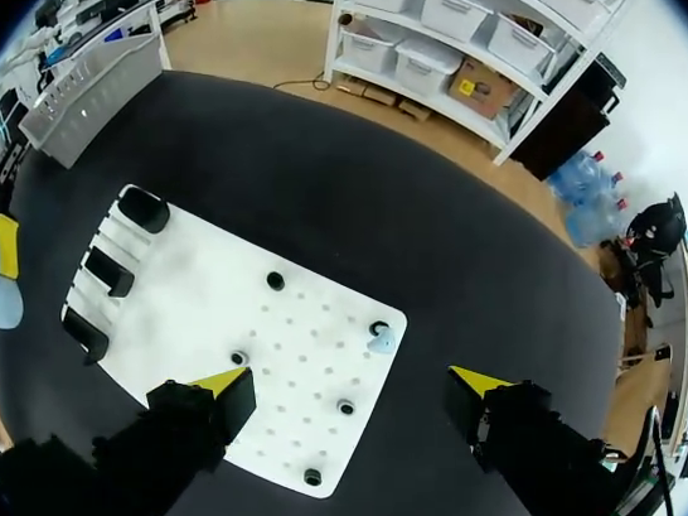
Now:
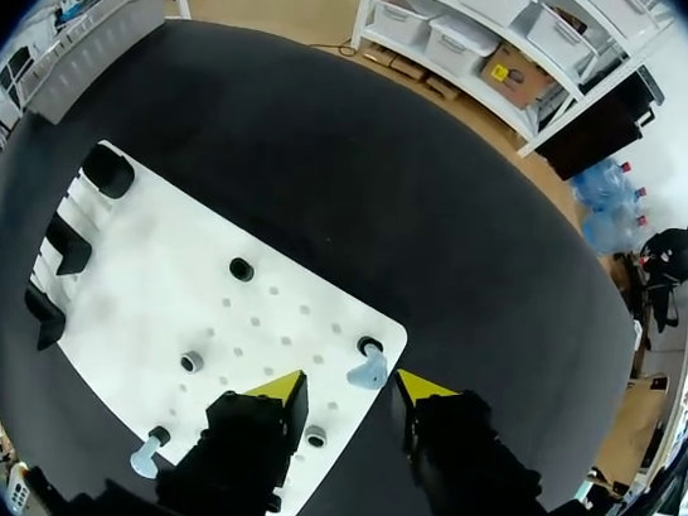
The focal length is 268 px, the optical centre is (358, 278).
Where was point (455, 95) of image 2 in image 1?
[427, 115]
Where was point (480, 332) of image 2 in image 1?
[466, 313]
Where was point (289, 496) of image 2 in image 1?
[327, 468]
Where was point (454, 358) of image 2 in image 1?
[447, 336]
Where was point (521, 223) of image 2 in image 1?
[488, 224]
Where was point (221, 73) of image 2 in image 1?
[227, 124]
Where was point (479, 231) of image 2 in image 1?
[453, 234]
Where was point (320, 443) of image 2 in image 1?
[350, 411]
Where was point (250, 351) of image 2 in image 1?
[286, 344]
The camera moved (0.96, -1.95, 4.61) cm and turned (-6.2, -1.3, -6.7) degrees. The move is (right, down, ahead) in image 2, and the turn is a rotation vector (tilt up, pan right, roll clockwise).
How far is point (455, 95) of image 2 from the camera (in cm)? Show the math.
In image 1: (427, 115)
Lens distortion: too large to triangulate
Estimated depth ≈ 112.0 cm
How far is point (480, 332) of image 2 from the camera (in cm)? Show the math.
In image 1: (466, 313)
Lens distortion: too large to triangulate
Estimated depth ≈ 16.4 cm
